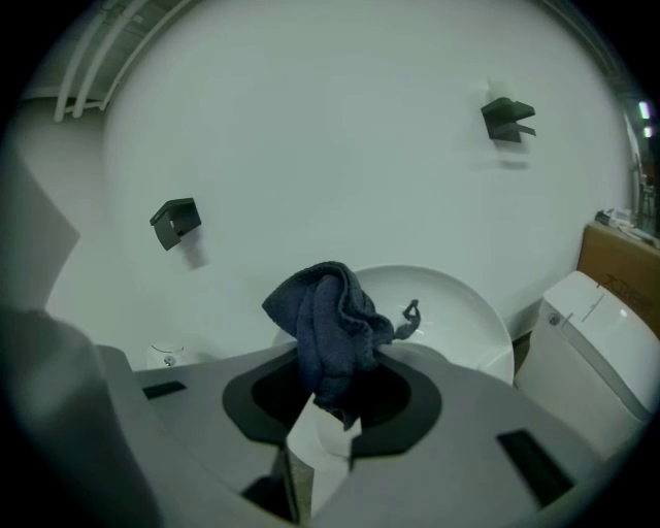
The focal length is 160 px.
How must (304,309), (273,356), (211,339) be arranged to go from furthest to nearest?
1. (211,339)
2. (304,309)
3. (273,356)

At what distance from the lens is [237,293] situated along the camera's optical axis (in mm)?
533

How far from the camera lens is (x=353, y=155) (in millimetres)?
342

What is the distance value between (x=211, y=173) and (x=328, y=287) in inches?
22.12

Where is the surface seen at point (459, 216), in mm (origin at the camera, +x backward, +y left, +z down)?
(-358, -358, -138)

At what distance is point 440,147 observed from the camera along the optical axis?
302 mm

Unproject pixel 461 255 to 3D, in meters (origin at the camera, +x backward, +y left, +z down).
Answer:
(-0.395, -0.393, -0.029)

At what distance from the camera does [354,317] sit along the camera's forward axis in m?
0.09

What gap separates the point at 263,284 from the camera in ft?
1.66

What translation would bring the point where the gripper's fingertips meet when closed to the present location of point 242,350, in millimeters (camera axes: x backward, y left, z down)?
(-562, 447, 380)

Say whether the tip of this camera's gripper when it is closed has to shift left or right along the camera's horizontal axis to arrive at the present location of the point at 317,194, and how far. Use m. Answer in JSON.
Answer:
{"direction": "left", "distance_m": 0.033}

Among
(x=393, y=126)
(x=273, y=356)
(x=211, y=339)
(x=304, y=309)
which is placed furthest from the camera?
(x=211, y=339)

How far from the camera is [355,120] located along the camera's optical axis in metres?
0.31

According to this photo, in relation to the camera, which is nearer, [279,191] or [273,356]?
[273,356]

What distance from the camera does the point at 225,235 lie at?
45.3cm

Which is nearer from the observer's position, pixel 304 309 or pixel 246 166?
pixel 304 309

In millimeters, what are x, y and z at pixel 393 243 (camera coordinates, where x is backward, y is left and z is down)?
(-412, -168, -58)

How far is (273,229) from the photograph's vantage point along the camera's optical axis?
432 millimetres

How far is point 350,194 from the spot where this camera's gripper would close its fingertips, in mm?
363

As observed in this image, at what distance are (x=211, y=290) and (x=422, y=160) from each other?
0.85 m

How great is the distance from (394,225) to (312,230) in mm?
222

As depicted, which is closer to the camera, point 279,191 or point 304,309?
point 304,309

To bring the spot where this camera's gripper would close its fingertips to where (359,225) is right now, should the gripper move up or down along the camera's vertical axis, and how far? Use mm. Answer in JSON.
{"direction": "up", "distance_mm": 158}

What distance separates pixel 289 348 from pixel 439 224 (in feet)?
1.52

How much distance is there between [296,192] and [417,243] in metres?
0.36

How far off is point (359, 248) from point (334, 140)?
0.956 feet

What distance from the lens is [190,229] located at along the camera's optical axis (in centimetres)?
44.2
